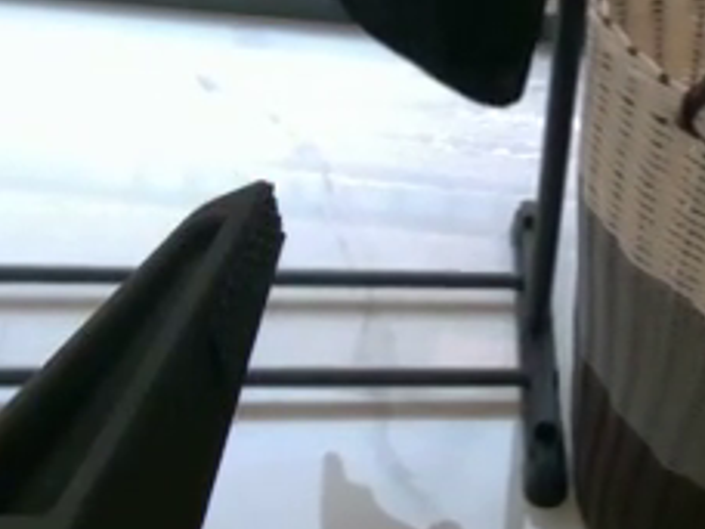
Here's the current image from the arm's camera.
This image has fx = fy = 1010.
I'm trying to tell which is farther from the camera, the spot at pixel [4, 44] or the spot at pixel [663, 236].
the spot at pixel [4, 44]
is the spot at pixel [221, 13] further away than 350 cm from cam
no
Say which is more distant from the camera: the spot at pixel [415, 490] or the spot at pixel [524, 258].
the spot at pixel [524, 258]
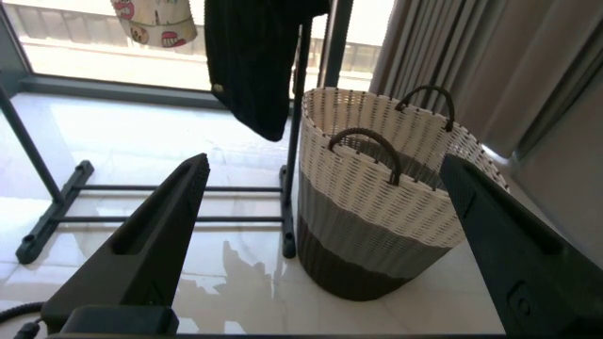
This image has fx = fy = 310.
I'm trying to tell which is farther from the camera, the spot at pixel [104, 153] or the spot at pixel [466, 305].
the spot at pixel [104, 153]
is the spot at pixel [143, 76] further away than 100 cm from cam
yes
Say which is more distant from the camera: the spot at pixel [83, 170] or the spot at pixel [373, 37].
the spot at pixel [373, 37]
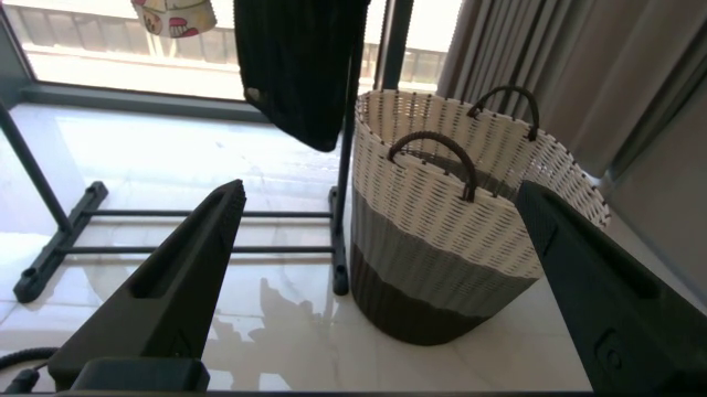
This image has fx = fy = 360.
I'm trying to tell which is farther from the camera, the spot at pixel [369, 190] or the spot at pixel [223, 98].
the spot at pixel [223, 98]
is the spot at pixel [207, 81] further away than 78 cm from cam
yes
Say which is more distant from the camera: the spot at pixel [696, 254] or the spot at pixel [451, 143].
the spot at pixel [696, 254]
